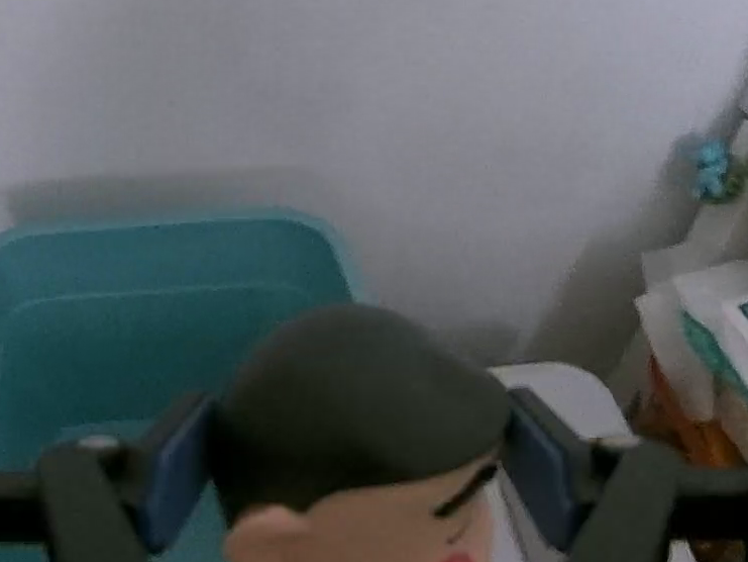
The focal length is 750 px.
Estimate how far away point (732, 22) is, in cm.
46.9
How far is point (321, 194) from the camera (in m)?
0.480
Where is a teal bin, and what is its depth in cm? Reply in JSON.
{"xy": [85, 325], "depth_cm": 39.9}
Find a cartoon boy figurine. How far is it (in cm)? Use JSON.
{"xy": [353, 440], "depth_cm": 11.7}
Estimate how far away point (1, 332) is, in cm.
35.9
